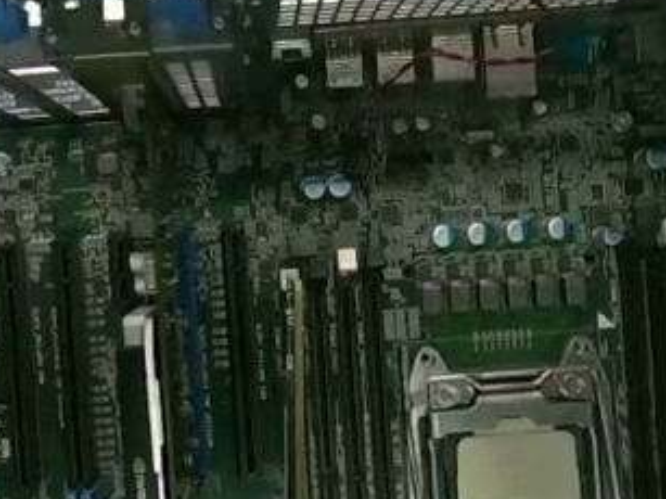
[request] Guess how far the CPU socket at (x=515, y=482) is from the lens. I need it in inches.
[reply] approx. 12 in
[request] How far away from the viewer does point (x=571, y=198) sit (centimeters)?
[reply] approx. 33 cm
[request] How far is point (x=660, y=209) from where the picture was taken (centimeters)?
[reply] approx. 33 cm
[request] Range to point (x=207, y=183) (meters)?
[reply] approx. 0.31 m
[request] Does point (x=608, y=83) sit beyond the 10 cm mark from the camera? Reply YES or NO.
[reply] YES
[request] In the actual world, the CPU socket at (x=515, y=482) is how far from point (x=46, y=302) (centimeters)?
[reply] approx. 18 cm
